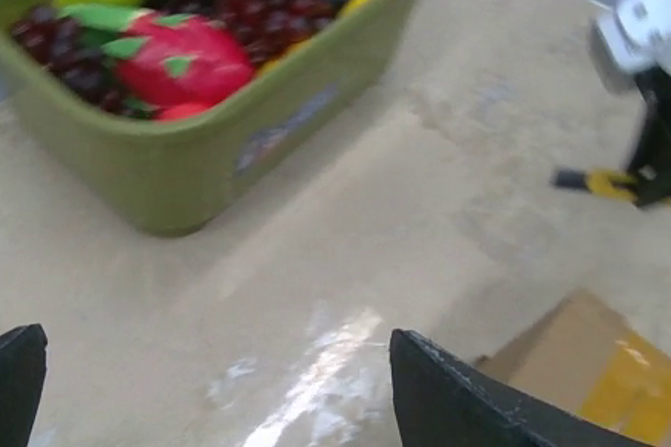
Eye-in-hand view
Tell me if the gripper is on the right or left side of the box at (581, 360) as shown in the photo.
Left

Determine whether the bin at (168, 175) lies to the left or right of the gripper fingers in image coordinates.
Left

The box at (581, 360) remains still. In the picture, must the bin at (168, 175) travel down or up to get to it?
Down

